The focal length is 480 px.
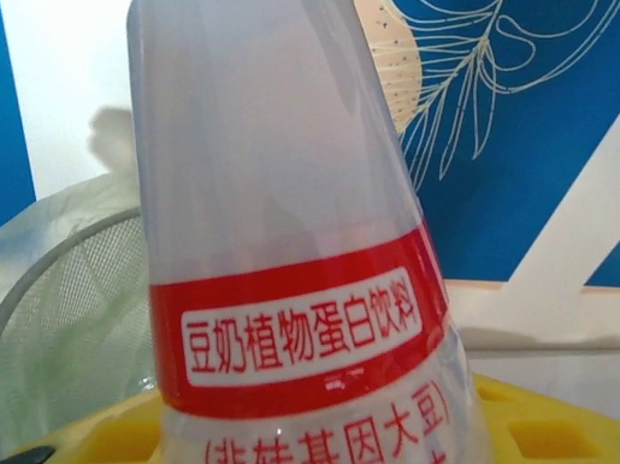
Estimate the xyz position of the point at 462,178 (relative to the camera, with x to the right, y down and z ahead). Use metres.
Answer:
(0.159, -0.056, 0.483)

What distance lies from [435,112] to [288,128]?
0.388 m

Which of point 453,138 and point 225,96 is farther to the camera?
point 453,138

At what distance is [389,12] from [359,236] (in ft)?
1.136

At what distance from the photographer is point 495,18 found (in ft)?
1.228

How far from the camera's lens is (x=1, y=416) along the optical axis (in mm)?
242

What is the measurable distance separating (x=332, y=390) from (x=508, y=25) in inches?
16.06

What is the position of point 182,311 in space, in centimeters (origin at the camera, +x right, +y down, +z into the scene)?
(-1.7, 1.1, 6.5)

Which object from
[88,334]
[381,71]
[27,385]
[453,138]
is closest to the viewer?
[27,385]

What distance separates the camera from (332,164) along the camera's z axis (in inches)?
2.79

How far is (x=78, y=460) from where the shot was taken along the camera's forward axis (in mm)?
64

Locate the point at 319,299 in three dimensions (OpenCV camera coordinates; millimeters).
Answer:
(1, 9, 62)

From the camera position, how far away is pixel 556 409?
0.235ft

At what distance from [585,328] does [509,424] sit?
76.6cm

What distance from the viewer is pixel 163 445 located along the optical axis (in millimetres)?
65

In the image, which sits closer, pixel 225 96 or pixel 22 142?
pixel 225 96

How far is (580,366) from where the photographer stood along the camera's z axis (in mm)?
699

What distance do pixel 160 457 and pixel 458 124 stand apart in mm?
428

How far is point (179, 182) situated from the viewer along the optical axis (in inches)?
2.78

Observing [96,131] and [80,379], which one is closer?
[80,379]

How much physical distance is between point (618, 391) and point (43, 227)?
2.502 feet

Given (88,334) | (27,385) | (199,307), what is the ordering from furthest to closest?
(88,334)
(27,385)
(199,307)

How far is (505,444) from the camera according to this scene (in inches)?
2.49
